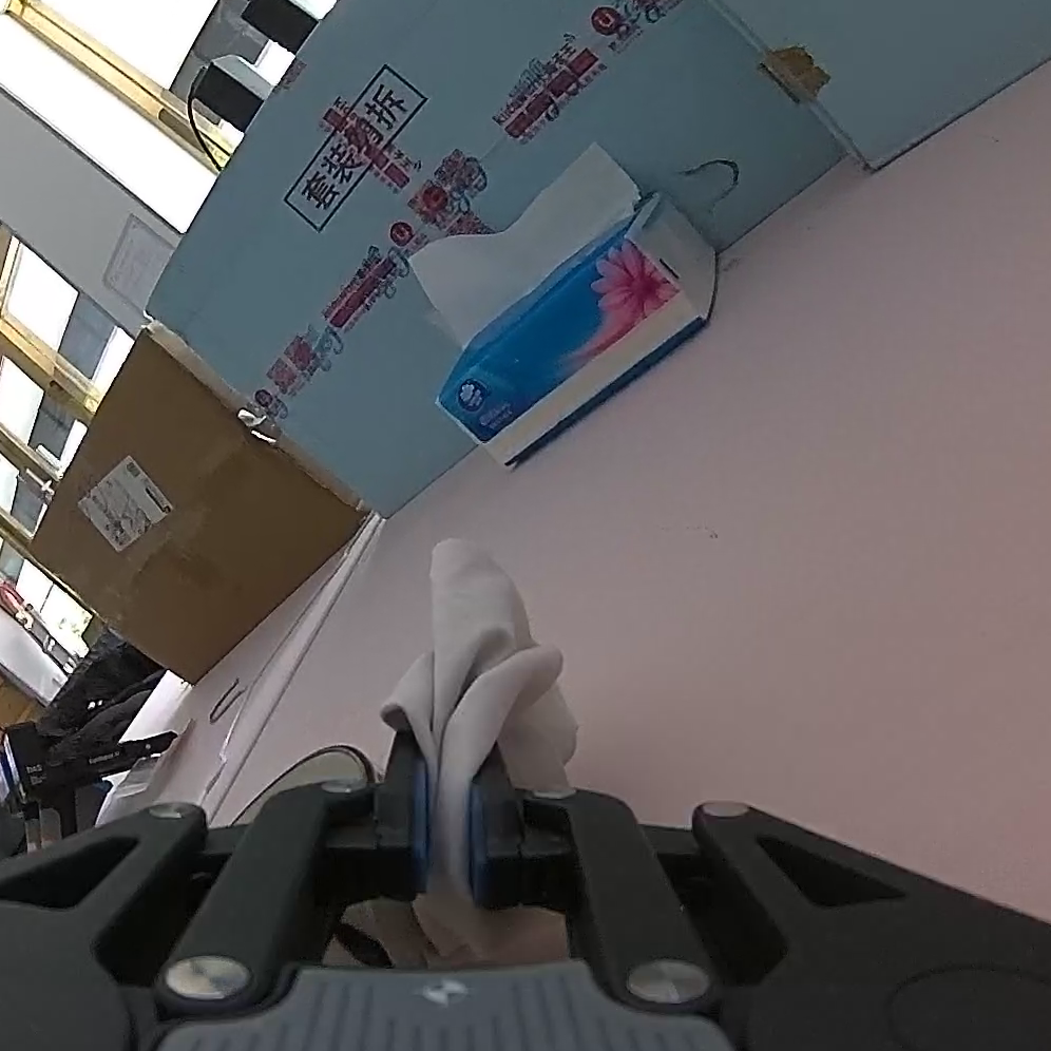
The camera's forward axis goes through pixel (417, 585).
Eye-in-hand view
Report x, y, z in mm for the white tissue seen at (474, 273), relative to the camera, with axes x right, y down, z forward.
22, -174, 454
